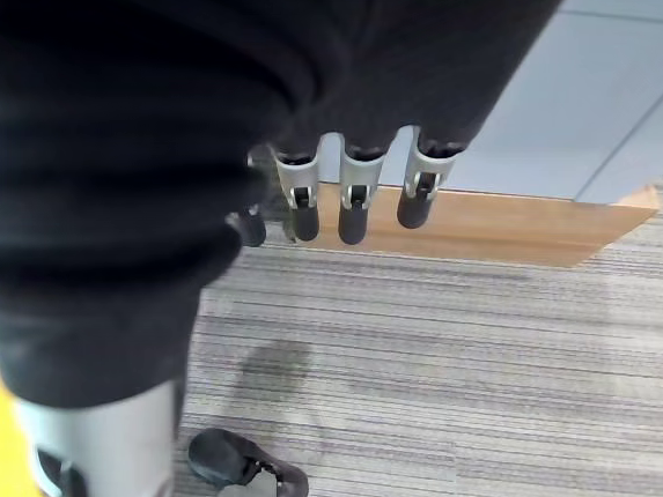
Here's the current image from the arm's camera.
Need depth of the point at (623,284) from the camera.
About 68.0 centimetres
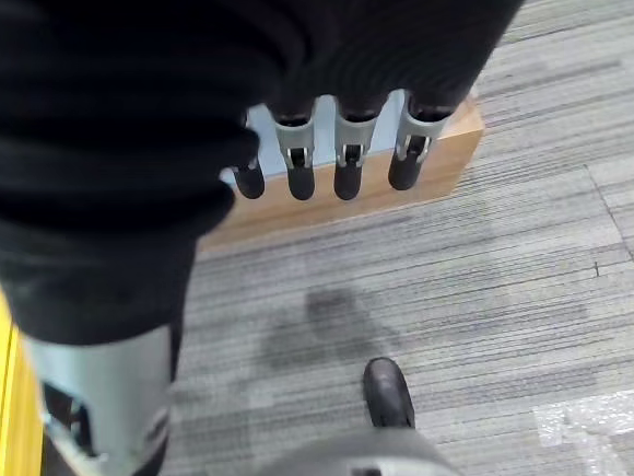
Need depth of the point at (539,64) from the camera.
About 76.2 centimetres
